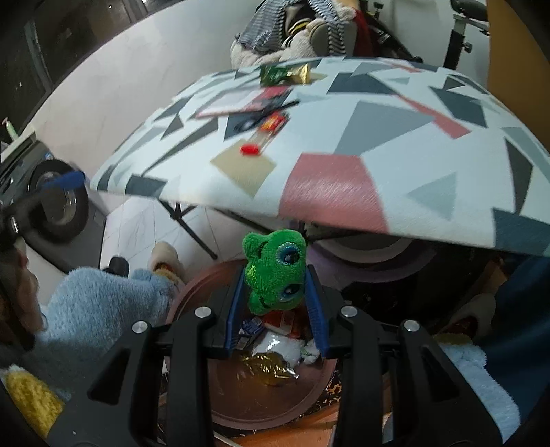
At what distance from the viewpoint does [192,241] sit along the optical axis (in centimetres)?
84.7

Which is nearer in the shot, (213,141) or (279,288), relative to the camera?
(279,288)

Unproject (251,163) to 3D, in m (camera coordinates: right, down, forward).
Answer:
(-0.024, -0.056, 0.205)

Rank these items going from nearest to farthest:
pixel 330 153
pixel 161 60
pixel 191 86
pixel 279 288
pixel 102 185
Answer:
pixel 279 288
pixel 330 153
pixel 102 185
pixel 191 86
pixel 161 60

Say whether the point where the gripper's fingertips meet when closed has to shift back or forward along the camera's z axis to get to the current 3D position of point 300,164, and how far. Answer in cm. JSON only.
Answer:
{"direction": "forward", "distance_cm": 5.6}

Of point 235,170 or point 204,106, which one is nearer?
point 235,170

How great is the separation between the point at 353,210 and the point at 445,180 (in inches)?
3.56

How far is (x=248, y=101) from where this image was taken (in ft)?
1.02

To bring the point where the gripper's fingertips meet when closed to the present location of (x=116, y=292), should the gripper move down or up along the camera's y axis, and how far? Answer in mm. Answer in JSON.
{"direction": "down", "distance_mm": 100}

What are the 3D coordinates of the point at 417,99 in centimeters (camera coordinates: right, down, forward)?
(21.0, -17.8, 22.1)

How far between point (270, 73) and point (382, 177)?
0.32 metres

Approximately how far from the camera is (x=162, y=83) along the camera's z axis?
0.89 meters

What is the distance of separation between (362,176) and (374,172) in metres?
0.01

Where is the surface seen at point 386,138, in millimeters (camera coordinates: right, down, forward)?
(111, -82, 180)

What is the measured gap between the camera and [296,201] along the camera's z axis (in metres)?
0.17

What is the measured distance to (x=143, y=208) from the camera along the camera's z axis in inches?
43.76

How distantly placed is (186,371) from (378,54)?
1287mm

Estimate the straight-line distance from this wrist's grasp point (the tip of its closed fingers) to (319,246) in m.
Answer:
0.36

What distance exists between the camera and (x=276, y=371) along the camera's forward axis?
0.35 meters

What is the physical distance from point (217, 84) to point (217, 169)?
1.535ft

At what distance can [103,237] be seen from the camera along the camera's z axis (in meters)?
1.08

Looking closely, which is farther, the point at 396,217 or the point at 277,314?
the point at 277,314

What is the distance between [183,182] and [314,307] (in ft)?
0.66

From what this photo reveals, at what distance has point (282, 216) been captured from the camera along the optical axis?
171 millimetres

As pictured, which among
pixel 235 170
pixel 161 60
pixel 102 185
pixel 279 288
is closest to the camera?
pixel 279 288

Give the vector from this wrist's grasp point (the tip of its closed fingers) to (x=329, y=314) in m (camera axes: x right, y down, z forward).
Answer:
(0.021, 0.002, -0.051)

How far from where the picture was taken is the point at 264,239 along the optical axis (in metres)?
0.11
